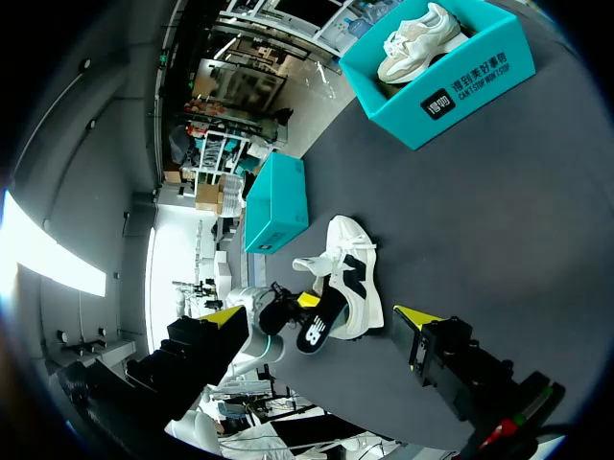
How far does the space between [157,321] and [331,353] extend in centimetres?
483.3

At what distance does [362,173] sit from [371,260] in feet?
0.740

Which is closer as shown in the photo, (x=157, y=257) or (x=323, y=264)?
(x=323, y=264)

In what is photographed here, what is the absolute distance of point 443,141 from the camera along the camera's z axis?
305 millimetres

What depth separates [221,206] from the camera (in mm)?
2653

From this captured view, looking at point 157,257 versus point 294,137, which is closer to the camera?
point 294,137

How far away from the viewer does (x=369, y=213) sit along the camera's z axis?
0.465m

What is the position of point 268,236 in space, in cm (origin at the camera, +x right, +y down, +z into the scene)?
(-19.6, 0.1, 73.6)

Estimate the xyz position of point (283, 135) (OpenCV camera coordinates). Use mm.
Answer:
(-636, -1726, 3115)

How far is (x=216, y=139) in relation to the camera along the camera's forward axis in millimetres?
2862

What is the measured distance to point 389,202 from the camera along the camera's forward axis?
0.419 metres

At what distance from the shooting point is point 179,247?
12.921ft

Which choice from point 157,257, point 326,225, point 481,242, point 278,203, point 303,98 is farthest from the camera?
point 157,257

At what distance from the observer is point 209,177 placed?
408.5 centimetres

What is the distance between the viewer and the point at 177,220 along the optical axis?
13.426ft

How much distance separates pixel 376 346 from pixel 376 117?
1.515 feet

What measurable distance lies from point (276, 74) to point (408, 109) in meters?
5.336

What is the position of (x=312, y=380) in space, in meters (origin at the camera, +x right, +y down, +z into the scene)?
(-0.030, 0.517, 0.583)

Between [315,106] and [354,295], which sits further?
[315,106]

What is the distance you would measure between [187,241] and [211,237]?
0.635 metres

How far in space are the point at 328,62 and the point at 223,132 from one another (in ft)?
6.676

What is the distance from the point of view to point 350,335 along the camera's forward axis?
0.372 m

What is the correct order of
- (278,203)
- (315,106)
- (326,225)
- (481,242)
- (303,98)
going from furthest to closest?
(303,98)
(315,106)
(278,203)
(326,225)
(481,242)
